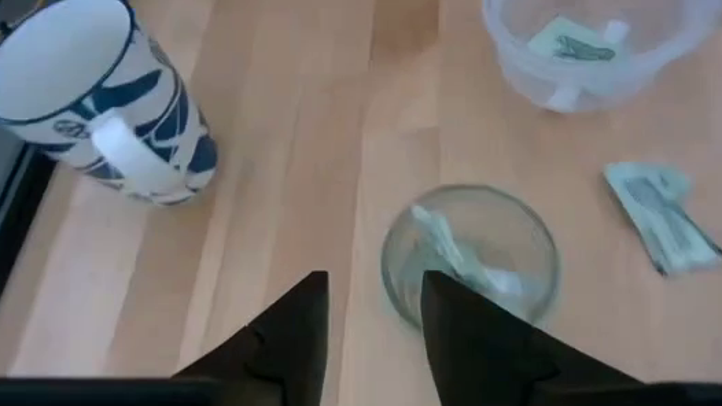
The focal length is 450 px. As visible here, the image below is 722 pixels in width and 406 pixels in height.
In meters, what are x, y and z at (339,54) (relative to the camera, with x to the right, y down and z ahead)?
(-0.015, -0.104, 0.312)

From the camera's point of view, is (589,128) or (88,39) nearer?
(88,39)

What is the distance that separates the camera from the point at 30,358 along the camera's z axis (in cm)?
25.2

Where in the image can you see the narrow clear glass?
(471, 255)

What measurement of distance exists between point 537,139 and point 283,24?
20.6 centimetres

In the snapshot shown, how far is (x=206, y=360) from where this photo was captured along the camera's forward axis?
64 millimetres

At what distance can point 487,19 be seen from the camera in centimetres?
23.1

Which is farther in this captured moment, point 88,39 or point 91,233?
point 91,233

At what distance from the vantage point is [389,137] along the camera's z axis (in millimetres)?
272

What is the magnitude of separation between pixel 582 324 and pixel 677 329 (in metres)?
0.04

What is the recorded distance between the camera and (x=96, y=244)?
28.1 cm

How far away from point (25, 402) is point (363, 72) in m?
0.29

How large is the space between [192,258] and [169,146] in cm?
7.0

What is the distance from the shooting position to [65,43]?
21.6 cm

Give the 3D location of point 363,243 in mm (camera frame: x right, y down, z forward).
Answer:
(1, 22, 245)

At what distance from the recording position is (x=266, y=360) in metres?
0.06

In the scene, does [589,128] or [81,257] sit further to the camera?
[81,257]

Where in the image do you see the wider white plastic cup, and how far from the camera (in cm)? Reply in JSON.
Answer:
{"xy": [601, 26], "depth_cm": 27.3}

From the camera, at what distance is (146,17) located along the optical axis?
0.38 metres
